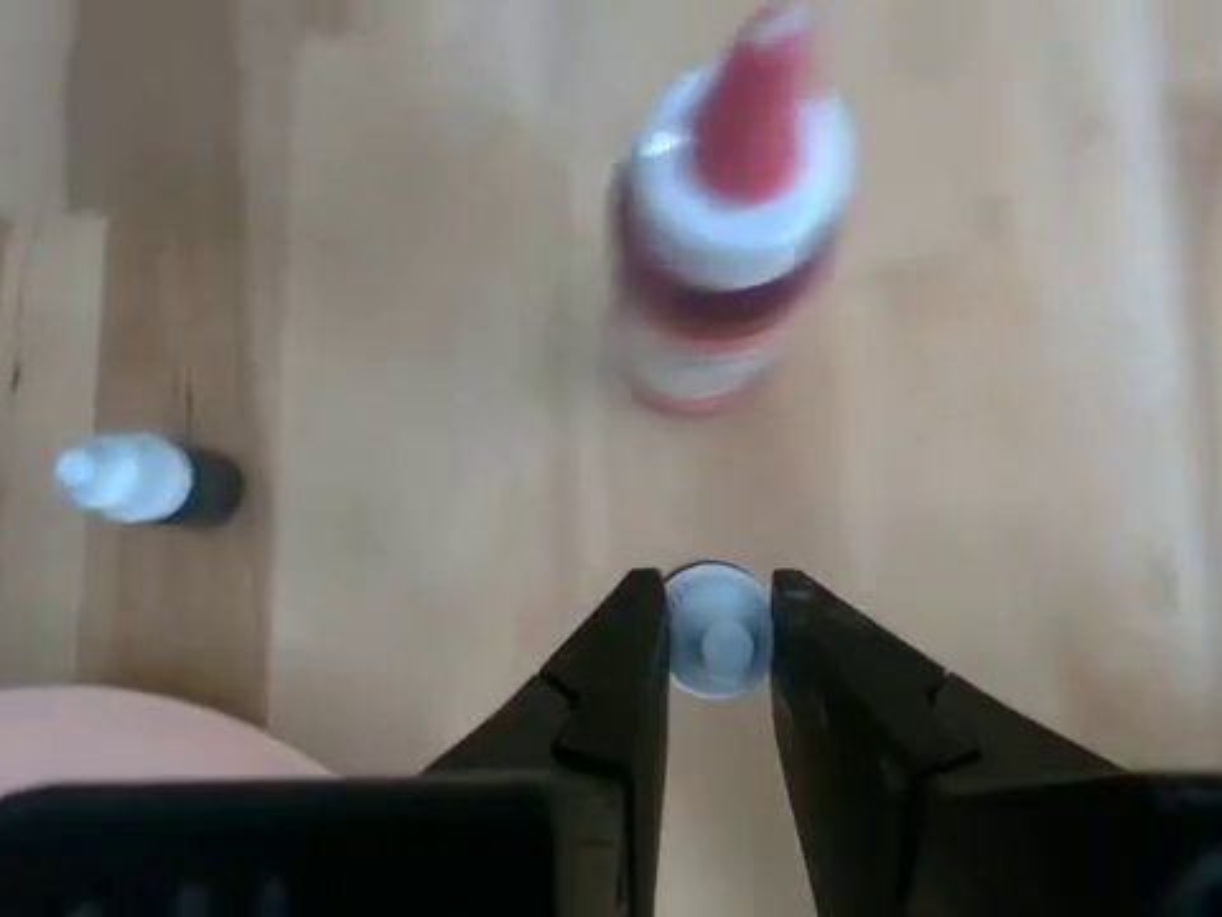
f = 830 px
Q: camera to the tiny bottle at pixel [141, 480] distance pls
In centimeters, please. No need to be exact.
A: approximately 15cm
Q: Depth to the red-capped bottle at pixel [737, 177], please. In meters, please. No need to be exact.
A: approximately 0.10m
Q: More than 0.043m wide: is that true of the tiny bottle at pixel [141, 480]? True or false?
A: false
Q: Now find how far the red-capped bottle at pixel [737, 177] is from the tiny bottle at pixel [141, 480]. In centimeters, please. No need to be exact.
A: approximately 13cm
